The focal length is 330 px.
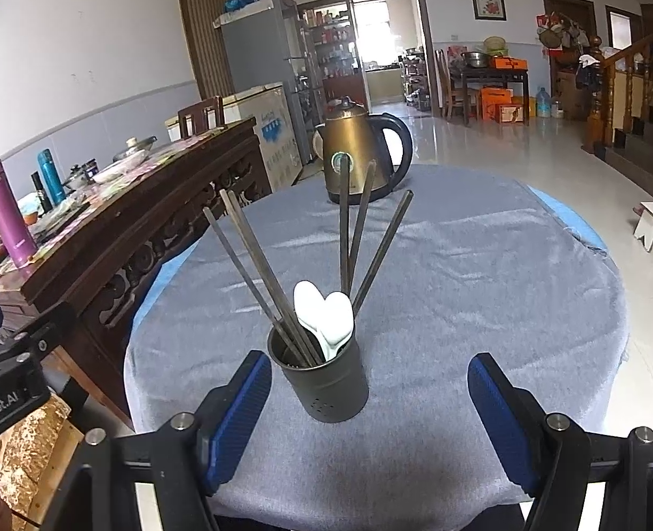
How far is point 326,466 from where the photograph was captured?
27.0 cm

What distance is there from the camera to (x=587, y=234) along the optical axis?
17.58 inches

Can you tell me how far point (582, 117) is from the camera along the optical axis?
10.413 feet

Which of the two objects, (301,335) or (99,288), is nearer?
(301,335)

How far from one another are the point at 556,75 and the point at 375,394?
534.5cm

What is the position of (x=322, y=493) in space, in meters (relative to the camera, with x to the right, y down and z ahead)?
(-0.010, 0.207, 0.248)

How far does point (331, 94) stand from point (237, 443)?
4779 mm

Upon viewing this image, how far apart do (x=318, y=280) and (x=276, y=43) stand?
291.7 centimetres

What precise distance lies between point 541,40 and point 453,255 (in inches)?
199.39

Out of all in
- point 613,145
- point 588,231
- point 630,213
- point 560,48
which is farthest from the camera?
point 560,48

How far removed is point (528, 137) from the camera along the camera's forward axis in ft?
9.367

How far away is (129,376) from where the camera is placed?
426 mm

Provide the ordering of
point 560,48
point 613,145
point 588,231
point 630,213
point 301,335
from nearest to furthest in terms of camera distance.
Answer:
point 301,335 < point 588,231 < point 630,213 < point 613,145 < point 560,48

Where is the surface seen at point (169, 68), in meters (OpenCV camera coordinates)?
(-1.220, -1.448, 1.928)

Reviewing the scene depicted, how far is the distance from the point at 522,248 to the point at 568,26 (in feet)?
17.510

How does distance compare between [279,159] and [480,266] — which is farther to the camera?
[279,159]

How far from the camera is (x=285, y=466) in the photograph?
0.279 meters

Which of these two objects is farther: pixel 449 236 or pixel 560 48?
pixel 560 48

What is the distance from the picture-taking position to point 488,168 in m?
2.295

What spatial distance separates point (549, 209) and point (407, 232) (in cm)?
30.2

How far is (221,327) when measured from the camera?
0.476 m

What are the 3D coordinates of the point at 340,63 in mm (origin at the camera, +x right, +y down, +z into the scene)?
(122, -2907, 4082)

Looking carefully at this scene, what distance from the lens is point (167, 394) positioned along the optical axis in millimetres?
384
